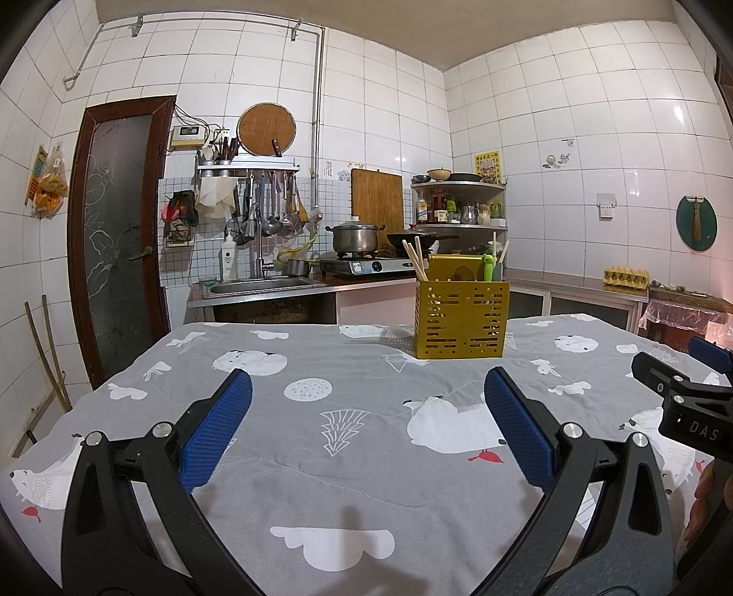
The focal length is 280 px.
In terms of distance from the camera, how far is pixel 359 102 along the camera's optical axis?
5.723 ft

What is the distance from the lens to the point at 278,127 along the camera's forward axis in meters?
1.457

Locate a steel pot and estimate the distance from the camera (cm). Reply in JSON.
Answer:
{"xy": [355, 236], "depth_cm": 144.2}

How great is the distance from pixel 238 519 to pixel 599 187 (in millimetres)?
2156

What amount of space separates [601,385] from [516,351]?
0.579ft

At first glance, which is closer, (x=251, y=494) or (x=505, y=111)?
(x=251, y=494)

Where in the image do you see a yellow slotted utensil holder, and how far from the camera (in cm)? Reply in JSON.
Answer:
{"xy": [461, 320], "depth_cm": 43.4}

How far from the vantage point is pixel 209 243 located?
138.0cm

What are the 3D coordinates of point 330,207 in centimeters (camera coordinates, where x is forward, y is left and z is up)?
(174.6, 22.5, 53.9)

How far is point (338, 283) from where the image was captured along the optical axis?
4.128 ft

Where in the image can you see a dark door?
(115, 229)

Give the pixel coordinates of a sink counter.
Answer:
(261, 287)

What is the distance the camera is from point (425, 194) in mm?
2093

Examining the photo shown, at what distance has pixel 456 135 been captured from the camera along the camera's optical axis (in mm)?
2227

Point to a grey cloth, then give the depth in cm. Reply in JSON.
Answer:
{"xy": [348, 463], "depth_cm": 21.4}

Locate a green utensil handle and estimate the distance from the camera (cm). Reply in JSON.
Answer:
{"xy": [490, 268], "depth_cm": 47.1}

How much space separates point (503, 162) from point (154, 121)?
244.9 centimetres

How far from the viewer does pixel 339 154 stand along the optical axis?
1726 millimetres

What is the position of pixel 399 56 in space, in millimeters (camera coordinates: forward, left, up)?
(1864, -294, 2095)

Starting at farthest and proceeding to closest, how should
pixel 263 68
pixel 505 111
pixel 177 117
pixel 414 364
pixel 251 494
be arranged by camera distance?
1. pixel 505 111
2. pixel 263 68
3. pixel 177 117
4. pixel 414 364
5. pixel 251 494

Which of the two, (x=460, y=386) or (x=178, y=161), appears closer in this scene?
(x=460, y=386)

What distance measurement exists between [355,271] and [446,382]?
3.221ft

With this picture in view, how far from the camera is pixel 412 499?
0.562 feet
